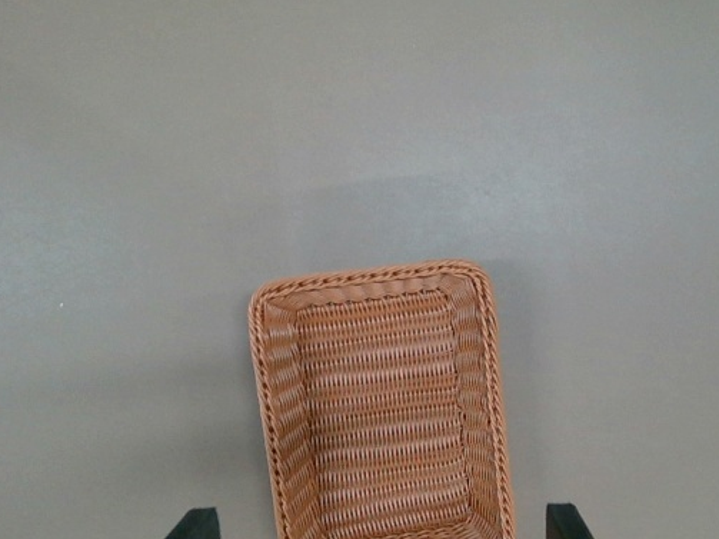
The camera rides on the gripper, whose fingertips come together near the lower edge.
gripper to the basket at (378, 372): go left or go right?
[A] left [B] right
A
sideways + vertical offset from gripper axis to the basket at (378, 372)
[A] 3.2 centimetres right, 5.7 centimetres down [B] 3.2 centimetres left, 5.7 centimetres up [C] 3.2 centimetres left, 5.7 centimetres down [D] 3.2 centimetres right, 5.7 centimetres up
C
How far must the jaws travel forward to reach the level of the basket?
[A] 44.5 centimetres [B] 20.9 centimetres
A
